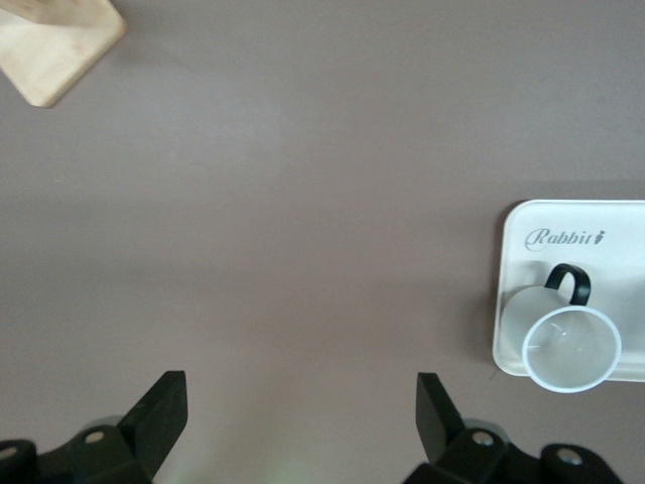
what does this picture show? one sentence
a view from above a plain greyish surface with a white mug with a black handle on a white tray at the right, part of a light wooden object in the top left corner, and two black gripper fingers at the bottom.

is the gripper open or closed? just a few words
it's open

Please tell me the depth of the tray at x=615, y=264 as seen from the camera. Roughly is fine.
46 cm

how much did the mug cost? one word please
unknown

